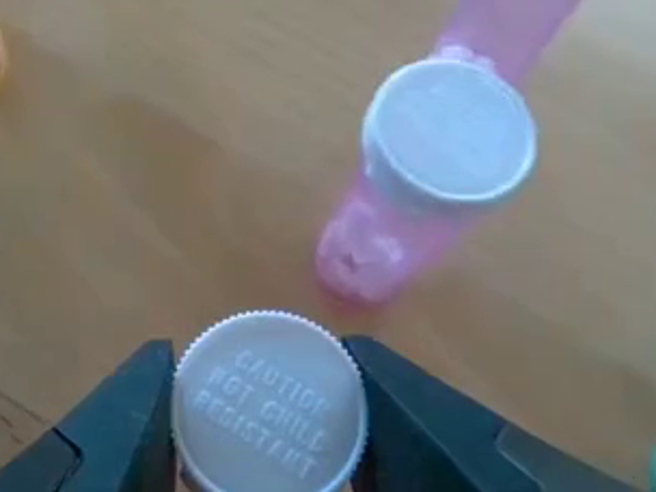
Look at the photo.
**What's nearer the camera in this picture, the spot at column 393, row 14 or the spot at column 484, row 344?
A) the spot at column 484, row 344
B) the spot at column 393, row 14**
A)

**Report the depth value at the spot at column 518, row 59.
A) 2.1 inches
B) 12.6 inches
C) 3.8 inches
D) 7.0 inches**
D)

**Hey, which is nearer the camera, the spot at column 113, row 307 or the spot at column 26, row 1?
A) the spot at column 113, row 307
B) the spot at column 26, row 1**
A)

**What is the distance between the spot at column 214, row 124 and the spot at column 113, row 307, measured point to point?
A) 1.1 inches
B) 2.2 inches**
B)

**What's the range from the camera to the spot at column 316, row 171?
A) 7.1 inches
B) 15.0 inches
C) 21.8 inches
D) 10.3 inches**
A)

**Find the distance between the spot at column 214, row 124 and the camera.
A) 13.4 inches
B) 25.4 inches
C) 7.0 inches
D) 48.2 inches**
C)

